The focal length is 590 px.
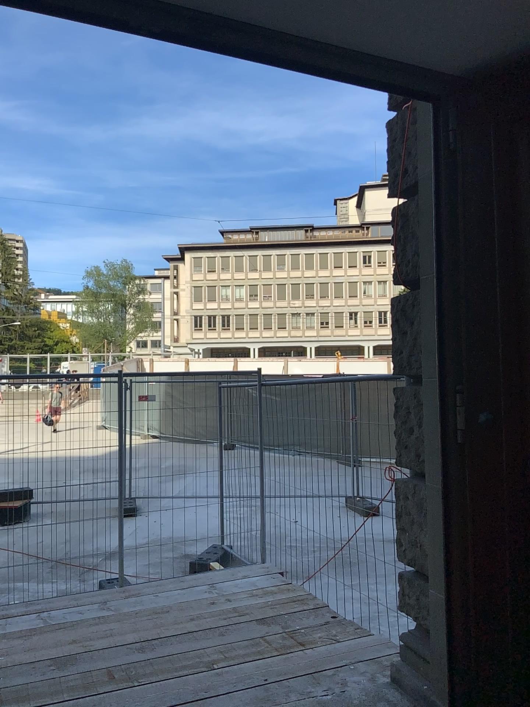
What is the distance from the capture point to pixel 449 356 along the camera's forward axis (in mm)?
2416

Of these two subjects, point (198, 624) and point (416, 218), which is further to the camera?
point (198, 624)

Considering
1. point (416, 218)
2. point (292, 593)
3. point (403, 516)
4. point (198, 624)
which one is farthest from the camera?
point (292, 593)

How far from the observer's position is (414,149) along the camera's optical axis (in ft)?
9.57

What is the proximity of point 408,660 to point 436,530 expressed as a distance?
1107 mm

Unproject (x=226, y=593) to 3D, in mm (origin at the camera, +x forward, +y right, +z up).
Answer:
(4582, -292, -1930)

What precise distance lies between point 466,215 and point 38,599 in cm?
416

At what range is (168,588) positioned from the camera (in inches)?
190

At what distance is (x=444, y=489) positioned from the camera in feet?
7.88

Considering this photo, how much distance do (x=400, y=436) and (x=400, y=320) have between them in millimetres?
639

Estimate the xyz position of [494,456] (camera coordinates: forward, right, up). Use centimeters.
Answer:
(226, 88, -42)

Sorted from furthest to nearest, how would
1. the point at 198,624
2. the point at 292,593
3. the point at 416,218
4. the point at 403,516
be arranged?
the point at 292,593 → the point at 198,624 → the point at 403,516 → the point at 416,218

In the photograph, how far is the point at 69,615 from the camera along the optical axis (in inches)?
164

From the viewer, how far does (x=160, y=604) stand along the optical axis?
4348mm

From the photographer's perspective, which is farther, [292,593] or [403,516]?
[292,593]

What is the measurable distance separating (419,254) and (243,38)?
1.27 meters

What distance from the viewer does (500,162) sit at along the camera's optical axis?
2.26 meters

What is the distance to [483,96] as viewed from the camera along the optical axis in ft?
7.73

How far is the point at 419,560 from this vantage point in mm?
3047

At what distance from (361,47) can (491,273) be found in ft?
3.26

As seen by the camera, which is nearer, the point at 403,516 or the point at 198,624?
the point at 403,516

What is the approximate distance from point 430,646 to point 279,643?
146 cm

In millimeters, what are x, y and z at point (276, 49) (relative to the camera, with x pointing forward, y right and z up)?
(2219, 46, 1116)
